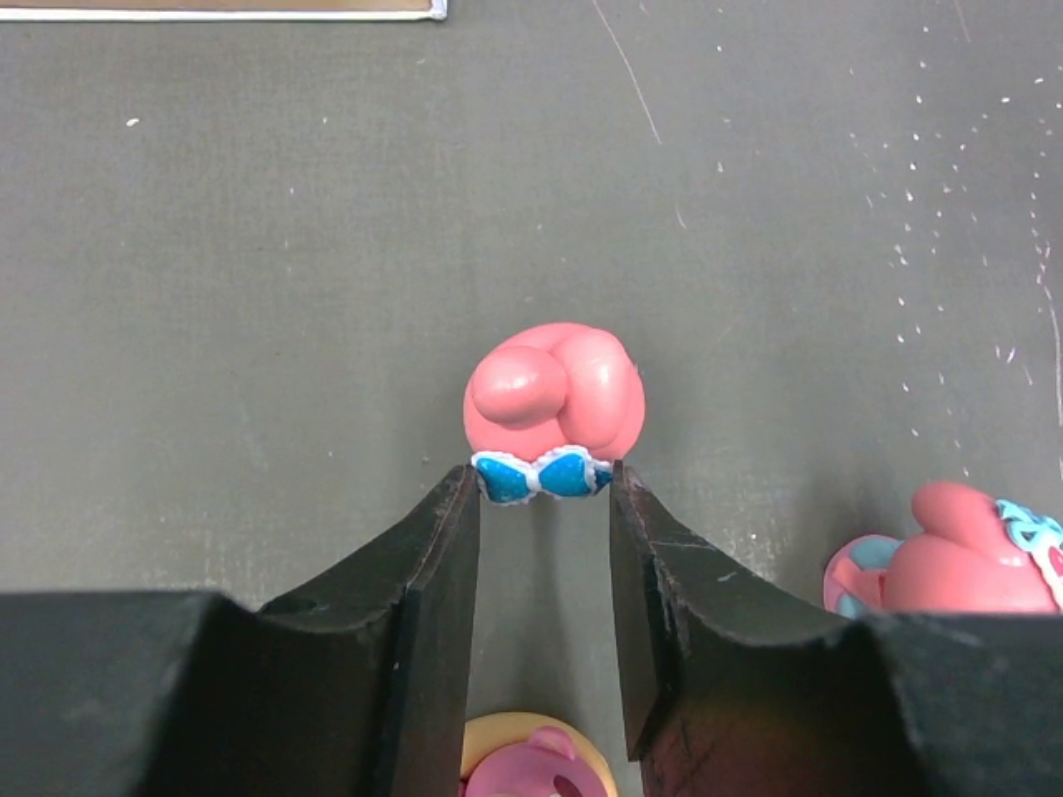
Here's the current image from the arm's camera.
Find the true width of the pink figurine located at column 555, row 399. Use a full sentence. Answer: From the image, the width of the pink figurine located at column 555, row 399 is estimated at 41 millimeters.
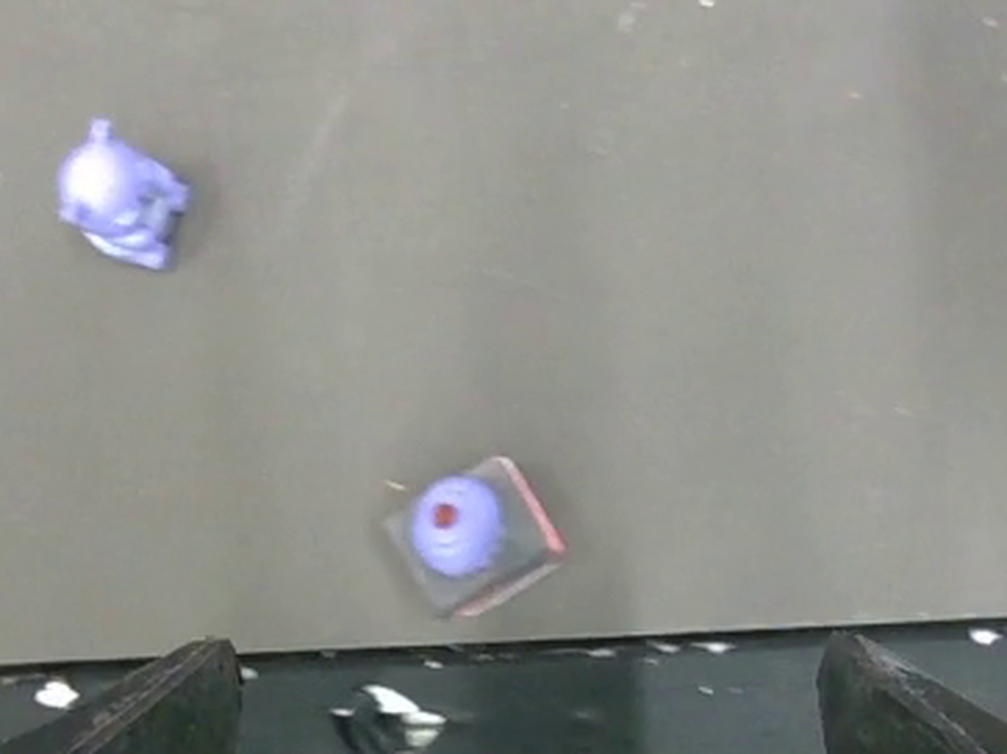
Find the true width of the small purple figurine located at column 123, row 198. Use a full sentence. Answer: From the image, the width of the small purple figurine located at column 123, row 198 is estimated at 24 millimeters.
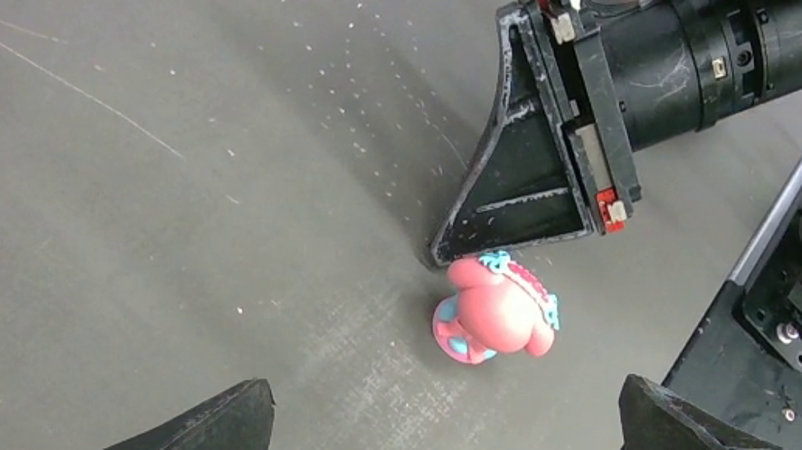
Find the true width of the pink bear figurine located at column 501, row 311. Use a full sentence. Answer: From the image, the width of the pink bear figurine located at column 501, row 311 is estimated at 61 millimeters.
